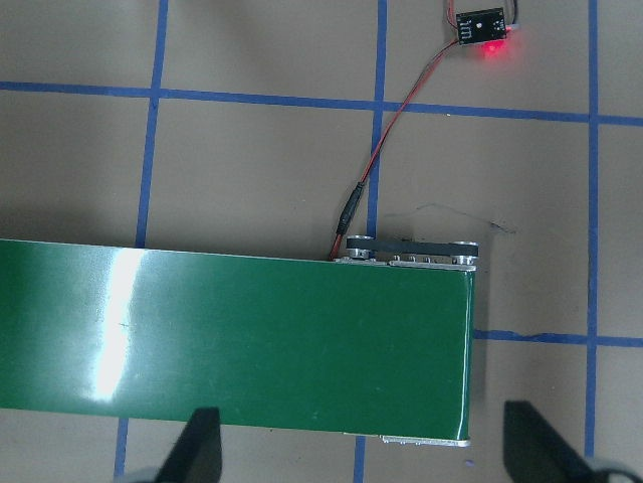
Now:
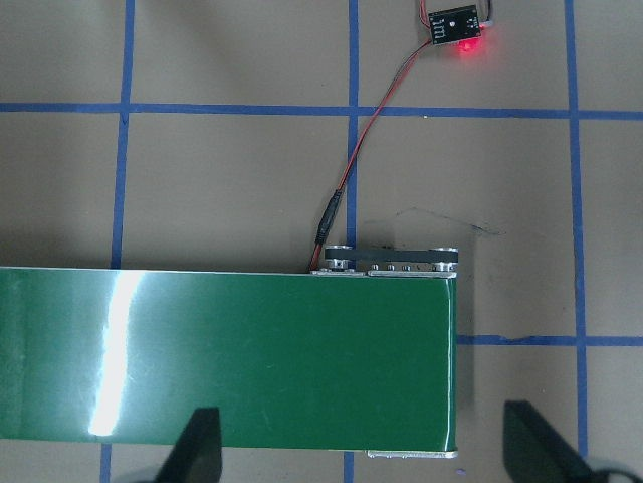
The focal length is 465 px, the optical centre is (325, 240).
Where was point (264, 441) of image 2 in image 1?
[281, 422]
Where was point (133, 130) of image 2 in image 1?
[162, 115]
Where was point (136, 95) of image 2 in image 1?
[166, 81]
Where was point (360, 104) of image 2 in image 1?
[385, 99]
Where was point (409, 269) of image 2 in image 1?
[429, 261]
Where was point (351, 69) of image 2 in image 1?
[377, 65]
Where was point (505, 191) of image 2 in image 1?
[524, 191]
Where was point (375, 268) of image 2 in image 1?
[396, 258]
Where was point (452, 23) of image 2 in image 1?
[479, 24]
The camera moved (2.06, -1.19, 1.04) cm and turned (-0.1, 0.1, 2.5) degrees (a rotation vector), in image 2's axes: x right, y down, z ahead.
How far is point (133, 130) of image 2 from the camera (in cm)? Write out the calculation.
Same point in image 1: (162, 115)
Lens distortion: small
Corrected for the turn = (162, 115) rotated by (0.1, -0.1, -2.5) degrees = (156, 121)
Disparity in x = 156 - 133 = 23 px
Pixels from centre = 156 - 325 = -169 px
Depth = (focal length × move right - pixels from centre × move ahead) / disparity = (465 × 2.06 - (-169) × 1.04) / 23 = (957.9 - (-175.76)) / 23 = 1133.66 / 23 = 49.3 cm
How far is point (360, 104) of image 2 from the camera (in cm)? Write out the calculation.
Same point in image 1: (385, 99)
Lens distortion: small
Corrected for the turn = (385, 99) rotated by (0.1, -0.1, -2.5) degrees = (378, 96)
Disparity in x = 378 - 360 = 18 px
Pixels from centre = 378 - 325 = 53 px
Depth = (focal length × move right - pixels from centre × move ahead) / disparity = (465 × 2.06 - 53 × 1.04) / 18 = (957.9 - 55.12) / 18 = 902.78 / 18 = 50.2 cm
